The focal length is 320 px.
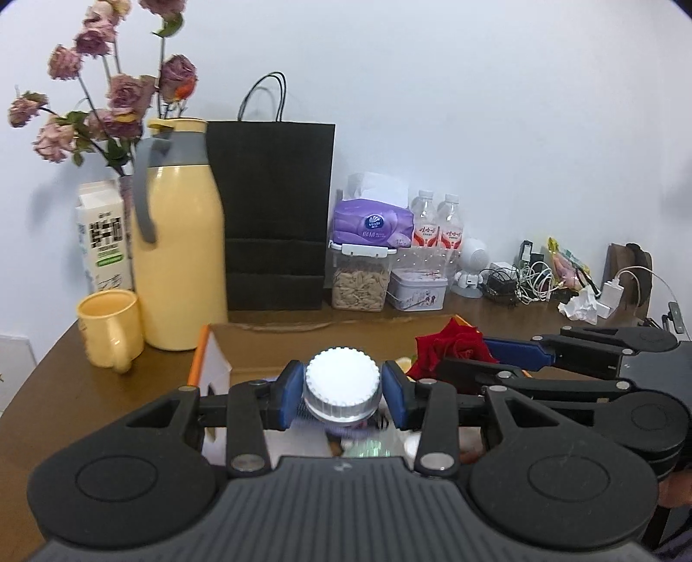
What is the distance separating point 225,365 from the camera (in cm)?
36.1

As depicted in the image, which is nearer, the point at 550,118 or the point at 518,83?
the point at 518,83

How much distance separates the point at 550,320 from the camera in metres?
0.62

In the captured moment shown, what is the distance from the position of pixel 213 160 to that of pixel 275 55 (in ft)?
0.86

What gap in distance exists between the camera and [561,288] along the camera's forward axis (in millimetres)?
736

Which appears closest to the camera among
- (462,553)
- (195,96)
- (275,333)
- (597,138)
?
(462,553)

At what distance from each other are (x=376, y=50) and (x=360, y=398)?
2.238 feet

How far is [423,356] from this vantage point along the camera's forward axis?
7.50 inches

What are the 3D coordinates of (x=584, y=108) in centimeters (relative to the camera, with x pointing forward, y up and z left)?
(67.5, 56.5, -75.2)

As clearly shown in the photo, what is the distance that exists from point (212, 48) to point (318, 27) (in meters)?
0.22

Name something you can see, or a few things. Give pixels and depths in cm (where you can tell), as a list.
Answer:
- bag (273,216): 52.0 cm
- table (56,389)
- box (225,342): 35.8 cm

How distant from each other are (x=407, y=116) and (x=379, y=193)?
0.670 ft

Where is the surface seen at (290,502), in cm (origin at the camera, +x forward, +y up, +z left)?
(4.8, -3.8, 0.9)

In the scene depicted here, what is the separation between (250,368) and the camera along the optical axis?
379 millimetres

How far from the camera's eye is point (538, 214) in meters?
0.77

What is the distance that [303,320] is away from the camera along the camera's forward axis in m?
0.55

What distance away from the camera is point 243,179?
0.49 m

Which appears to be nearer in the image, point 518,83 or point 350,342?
point 350,342
